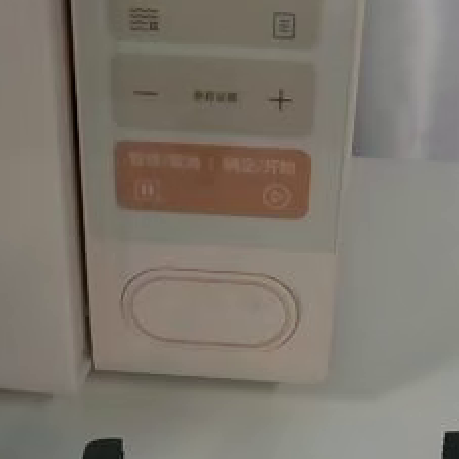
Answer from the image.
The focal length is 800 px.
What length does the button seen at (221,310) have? around 0.057 m
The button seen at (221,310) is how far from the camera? 0.260 m or so.
